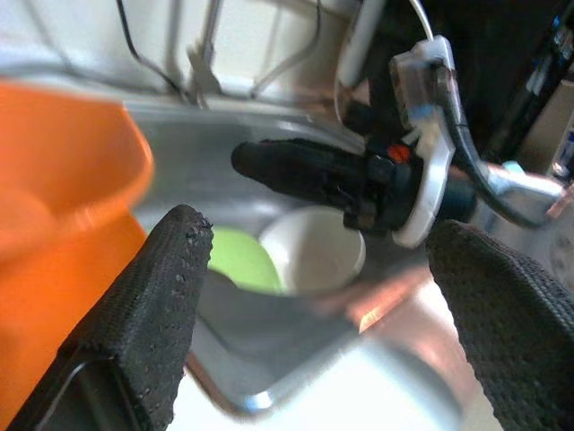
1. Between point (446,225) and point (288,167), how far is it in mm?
137mm.
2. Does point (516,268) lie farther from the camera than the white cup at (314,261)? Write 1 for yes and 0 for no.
0
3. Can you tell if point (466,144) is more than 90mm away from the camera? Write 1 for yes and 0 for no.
1
